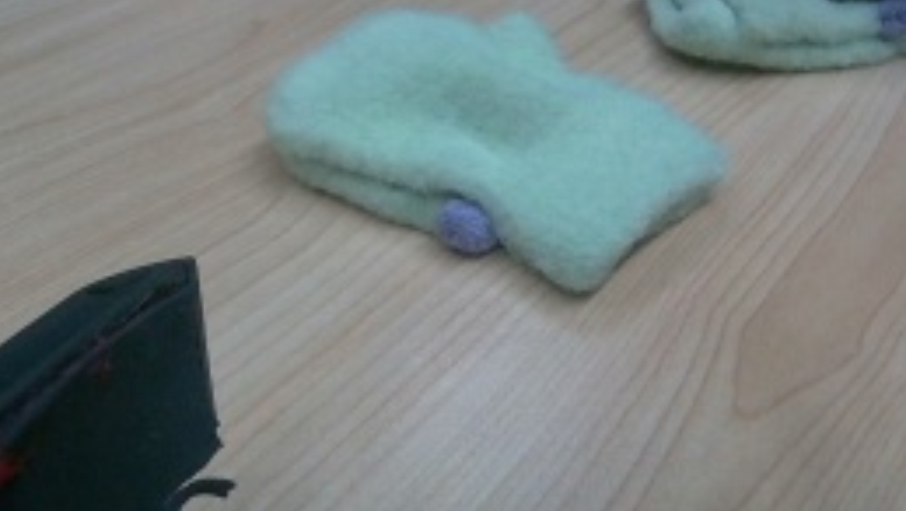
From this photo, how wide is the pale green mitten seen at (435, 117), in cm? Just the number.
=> 10.8
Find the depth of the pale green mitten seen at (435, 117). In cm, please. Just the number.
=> 19.6
